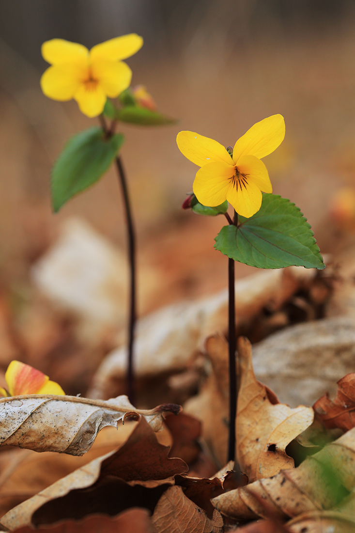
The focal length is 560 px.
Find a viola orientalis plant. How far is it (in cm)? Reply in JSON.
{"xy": [104, 137], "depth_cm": 14.7}
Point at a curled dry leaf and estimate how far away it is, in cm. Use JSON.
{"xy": [264, 423], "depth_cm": 10.7}
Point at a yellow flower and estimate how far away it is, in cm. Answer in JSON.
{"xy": [234, 168], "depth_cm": 9.4}
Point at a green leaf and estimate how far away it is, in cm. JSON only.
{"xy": [271, 237], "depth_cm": 9.6}
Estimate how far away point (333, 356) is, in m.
0.13
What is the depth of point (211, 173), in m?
0.09
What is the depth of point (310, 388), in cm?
12.6
